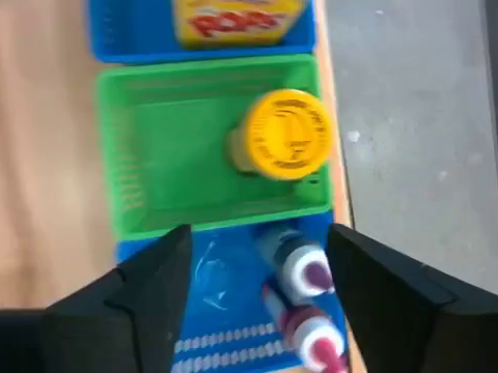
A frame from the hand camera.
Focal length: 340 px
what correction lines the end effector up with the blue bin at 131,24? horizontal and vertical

The offset is 0.094 meters left and 0.082 meters up.

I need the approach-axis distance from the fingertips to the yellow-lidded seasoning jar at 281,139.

Around 0.082 meters to go.

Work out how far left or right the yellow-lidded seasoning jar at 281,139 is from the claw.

0.014 meters right, approximately.

